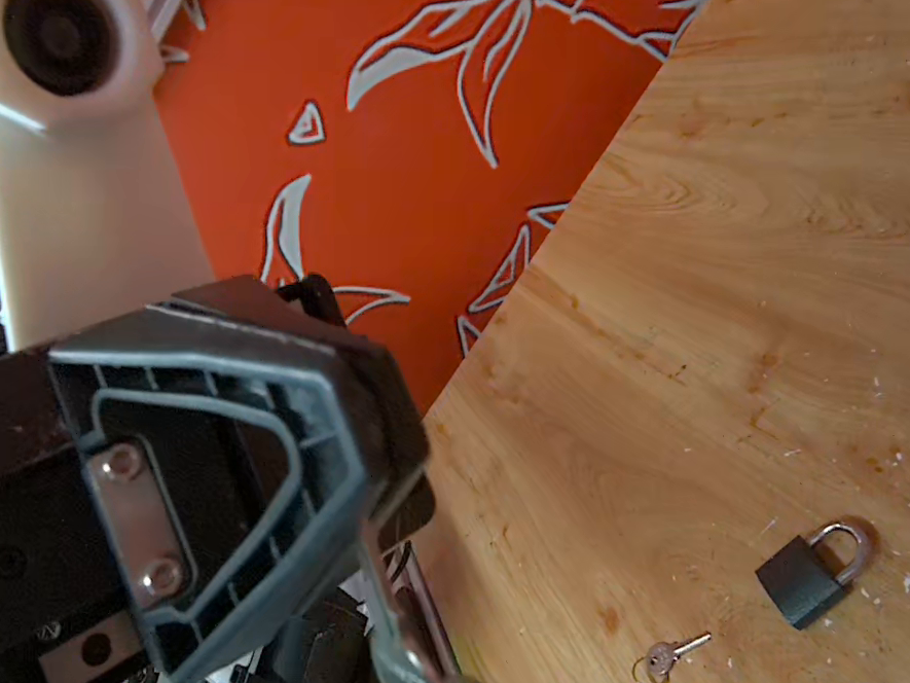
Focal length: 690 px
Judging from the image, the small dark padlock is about 5.3 centimeters long.
